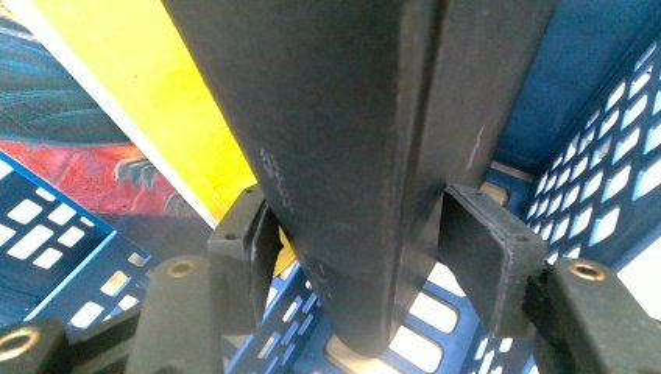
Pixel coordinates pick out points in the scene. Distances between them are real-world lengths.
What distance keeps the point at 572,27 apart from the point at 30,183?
29.8cm

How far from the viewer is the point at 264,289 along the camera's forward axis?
0.082 meters

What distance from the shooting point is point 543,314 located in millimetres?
67

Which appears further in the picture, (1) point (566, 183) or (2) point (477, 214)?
(1) point (566, 183)

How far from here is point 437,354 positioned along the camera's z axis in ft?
0.624

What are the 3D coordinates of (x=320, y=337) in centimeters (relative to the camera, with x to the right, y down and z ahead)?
(-0.6, 9.0, 20.0)

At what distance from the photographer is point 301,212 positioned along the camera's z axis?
0.235 feet

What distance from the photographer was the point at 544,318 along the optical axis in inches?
2.62

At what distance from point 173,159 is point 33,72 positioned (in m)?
0.042

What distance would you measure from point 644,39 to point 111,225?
242 mm

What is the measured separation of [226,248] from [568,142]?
8.28 inches

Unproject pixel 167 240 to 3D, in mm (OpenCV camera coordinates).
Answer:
(-75, 25, 157)

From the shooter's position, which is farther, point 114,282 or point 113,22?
point 114,282

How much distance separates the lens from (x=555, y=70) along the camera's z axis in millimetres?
183

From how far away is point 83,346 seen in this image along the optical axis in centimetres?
6.0

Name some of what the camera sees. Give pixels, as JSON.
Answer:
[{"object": "dark book", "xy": [343, 141]}]

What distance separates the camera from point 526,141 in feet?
0.746

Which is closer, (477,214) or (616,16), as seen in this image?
(477,214)
